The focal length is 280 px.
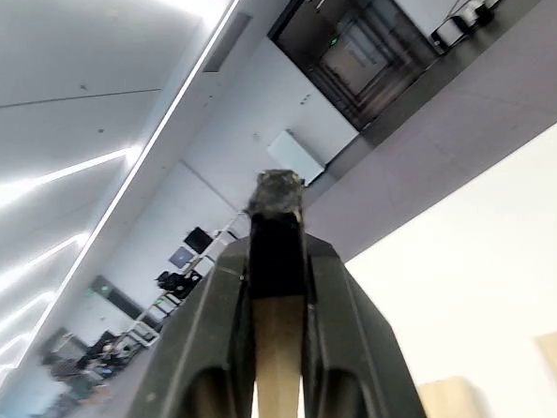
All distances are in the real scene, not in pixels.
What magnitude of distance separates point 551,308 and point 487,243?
96 millimetres

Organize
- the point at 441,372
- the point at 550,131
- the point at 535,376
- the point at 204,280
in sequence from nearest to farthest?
the point at 204,280
the point at 535,376
the point at 441,372
the point at 550,131

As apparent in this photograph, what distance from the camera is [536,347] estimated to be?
17.4 centimetres

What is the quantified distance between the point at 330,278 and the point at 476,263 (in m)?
0.263

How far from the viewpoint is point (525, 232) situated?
0.812 ft

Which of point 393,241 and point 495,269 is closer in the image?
point 495,269

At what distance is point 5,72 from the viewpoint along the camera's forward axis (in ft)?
6.234

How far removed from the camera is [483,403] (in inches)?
6.87

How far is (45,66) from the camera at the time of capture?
2.101m

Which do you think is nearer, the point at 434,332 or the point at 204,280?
the point at 204,280

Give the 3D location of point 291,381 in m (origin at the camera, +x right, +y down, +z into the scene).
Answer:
(0.004, 0.050, 0.080)

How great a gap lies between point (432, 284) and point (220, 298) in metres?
0.287

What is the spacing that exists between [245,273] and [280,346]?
0.023 metres

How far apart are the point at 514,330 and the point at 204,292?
9.15 inches

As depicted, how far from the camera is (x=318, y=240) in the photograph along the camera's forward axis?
3.48 inches

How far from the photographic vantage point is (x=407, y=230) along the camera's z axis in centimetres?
40.1

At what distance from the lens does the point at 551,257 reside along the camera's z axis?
8.33 inches

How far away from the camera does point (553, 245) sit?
21.8cm

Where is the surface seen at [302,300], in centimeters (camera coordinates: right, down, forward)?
(0.6, 2.3, 7.1)

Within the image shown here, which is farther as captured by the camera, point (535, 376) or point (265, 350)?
point (535, 376)

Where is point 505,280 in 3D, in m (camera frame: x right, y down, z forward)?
(0.186, 0.059, 0.228)

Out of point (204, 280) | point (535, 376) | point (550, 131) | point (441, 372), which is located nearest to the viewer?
point (204, 280)

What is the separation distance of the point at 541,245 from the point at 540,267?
0.079 feet
